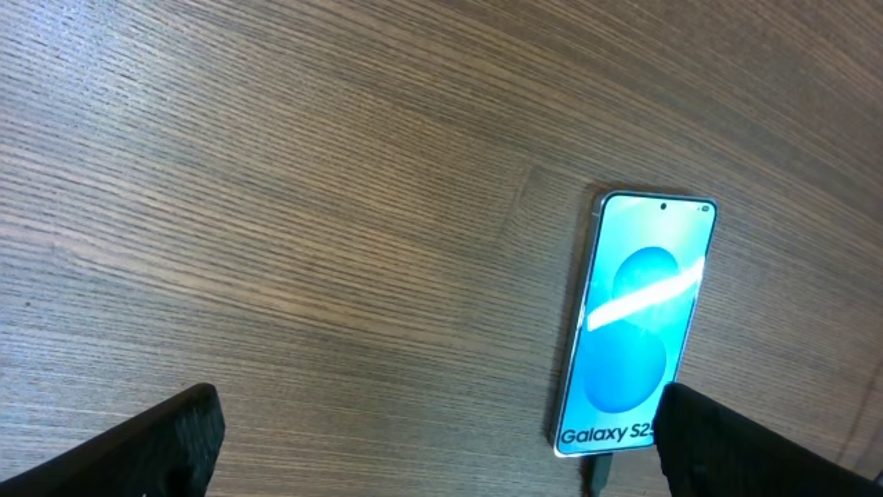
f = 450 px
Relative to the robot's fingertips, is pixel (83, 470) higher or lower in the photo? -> Lower
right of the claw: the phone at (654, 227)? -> Yes
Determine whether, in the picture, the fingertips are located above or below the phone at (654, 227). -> Below
